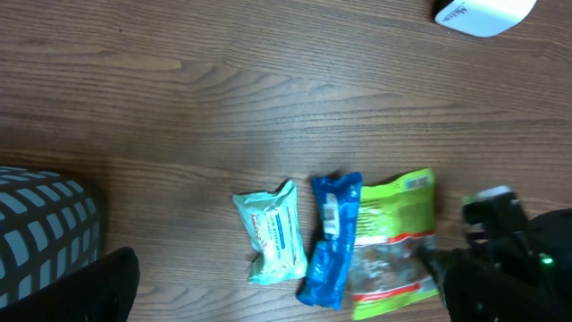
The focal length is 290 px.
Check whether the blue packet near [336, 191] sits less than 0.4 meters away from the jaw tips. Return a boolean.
True
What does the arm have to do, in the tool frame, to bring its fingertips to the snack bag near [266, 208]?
Left: 0.024 meters; down: 0.127 meters; forward: 0.211 meters
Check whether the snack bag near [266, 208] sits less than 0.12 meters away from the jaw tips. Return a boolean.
False
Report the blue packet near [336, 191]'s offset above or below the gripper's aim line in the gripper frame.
Down: 0.111 meters
